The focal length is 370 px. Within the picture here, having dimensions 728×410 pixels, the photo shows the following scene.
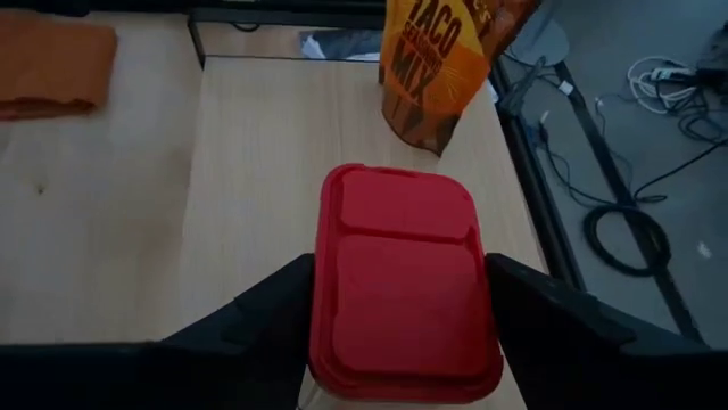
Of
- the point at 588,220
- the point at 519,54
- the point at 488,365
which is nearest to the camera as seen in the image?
the point at 488,365

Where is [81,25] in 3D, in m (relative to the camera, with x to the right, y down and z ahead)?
(-0.324, -0.206, 0.415)

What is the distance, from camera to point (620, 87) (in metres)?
1.670

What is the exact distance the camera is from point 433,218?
0.099 meters

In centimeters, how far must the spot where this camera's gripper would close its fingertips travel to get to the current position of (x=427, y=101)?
11.9

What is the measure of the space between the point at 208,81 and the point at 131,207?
0.178 m

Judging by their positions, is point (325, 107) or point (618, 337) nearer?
point (618, 337)

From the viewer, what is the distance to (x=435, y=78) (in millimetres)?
185

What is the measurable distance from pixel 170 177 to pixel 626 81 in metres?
2.006

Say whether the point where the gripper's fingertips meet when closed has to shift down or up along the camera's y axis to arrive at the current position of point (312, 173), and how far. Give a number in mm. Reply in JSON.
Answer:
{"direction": "up", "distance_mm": 38}

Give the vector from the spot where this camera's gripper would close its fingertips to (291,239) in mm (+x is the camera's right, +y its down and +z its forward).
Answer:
(-51, -1, 89)

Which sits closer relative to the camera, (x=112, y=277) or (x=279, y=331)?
(x=279, y=331)

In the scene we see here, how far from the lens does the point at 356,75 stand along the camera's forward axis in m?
0.256

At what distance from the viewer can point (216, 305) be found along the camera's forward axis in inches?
7.00

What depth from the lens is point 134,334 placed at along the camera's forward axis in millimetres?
297

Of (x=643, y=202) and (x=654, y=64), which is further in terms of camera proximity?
(x=654, y=64)

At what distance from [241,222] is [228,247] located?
0.050 ft

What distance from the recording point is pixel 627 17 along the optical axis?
1920mm

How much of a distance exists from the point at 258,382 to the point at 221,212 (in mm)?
151

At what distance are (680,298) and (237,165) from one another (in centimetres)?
156.8

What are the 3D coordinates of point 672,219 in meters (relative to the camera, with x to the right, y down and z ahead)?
(1.156, 0.045, 1.381)

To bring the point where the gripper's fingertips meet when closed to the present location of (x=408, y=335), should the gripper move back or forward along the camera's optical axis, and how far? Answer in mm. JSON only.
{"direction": "back", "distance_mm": 26}

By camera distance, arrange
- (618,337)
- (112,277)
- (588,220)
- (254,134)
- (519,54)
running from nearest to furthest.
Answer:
(618,337) → (254,134) → (112,277) → (588,220) → (519,54)

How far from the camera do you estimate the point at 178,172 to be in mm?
363

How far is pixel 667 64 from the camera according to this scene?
179.6 cm

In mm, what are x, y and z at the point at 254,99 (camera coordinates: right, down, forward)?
(-71, -68, 234)

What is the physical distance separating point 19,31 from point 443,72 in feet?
1.570
